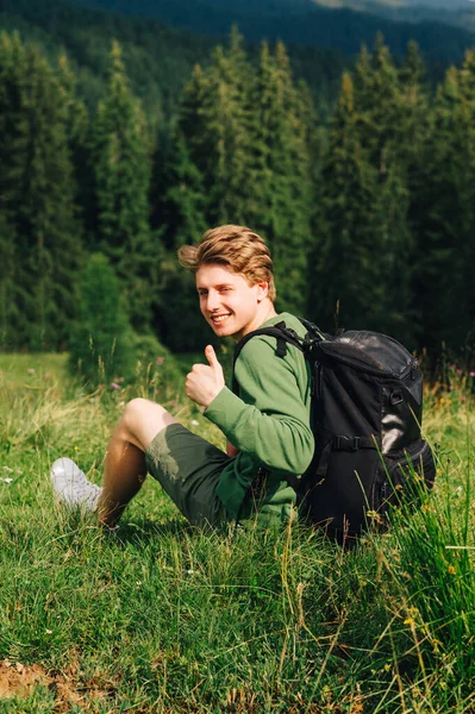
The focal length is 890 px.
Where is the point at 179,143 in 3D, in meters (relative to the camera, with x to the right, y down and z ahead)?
(-2.75, -10.08, 42.22)

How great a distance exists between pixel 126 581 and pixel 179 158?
40512 mm

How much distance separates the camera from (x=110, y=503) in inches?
146

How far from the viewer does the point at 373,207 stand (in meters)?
36.0

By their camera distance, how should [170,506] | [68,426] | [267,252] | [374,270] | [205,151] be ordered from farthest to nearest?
[205,151] > [374,270] > [68,426] > [170,506] > [267,252]

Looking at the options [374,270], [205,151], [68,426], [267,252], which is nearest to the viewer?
[267,252]

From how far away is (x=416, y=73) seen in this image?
44219 mm

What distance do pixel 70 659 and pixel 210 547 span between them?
618 millimetres

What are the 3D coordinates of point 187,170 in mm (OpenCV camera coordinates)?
(-2350, -8756, 42062)

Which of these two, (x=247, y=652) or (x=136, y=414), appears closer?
(x=247, y=652)

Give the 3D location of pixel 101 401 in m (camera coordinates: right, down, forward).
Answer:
(-1.06, 0.35, 6.97)

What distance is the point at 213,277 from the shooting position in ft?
11.0

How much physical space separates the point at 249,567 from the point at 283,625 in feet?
0.90

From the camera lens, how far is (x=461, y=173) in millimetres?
35281

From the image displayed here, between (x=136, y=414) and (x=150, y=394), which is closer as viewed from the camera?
(x=136, y=414)

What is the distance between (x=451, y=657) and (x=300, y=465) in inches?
30.8

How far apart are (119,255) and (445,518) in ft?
128

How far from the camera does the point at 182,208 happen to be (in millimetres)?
41406

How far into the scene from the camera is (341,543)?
318 centimetres

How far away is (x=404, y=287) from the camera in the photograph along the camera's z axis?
34.7 m

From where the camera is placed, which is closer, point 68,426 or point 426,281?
point 68,426

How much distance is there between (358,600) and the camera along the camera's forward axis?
2857mm

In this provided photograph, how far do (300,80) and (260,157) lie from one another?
23568mm
